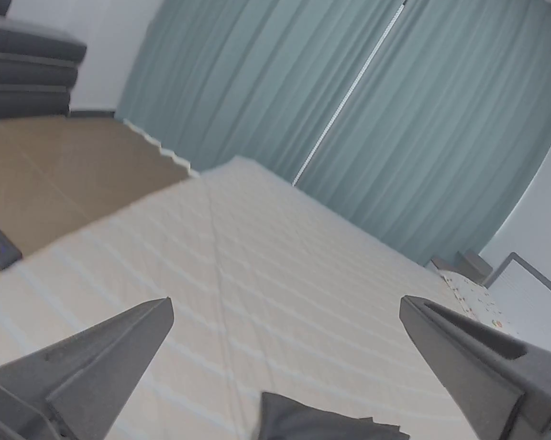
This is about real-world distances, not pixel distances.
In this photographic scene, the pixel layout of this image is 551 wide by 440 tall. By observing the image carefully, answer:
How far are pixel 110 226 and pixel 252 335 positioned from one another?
37.4cm

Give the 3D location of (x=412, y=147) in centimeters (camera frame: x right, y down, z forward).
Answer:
(94.5, -47.8, 152.3)

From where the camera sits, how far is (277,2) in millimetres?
1285

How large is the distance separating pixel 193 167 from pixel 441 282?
1953 millimetres

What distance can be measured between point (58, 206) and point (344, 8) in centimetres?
197.5

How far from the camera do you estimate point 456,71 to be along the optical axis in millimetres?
1257

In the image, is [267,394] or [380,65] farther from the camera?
[380,65]

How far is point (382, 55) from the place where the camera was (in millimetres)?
1320

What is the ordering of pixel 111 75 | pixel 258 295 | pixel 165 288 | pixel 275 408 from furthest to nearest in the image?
pixel 111 75 → pixel 258 295 → pixel 165 288 → pixel 275 408

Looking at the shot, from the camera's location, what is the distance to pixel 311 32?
1.34 m

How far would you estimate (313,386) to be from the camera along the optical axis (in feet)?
1.45

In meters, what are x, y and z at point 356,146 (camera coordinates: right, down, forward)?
(0.554, -0.491, 1.592)

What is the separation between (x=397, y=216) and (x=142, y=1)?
2.50 meters

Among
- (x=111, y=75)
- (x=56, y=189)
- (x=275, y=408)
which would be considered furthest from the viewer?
(x=111, y=75)

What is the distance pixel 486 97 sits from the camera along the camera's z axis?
1.27 m

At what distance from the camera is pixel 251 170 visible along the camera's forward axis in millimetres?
1334

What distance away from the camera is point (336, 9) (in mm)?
1248

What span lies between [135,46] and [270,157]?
1442 mm

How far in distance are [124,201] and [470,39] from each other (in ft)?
7.97

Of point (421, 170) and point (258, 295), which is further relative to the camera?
point (421, 170)

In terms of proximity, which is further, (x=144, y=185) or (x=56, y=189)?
(x=144, y=185)

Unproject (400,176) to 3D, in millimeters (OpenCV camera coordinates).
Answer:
(879, -293, 1613)

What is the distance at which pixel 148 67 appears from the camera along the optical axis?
1.62 metres
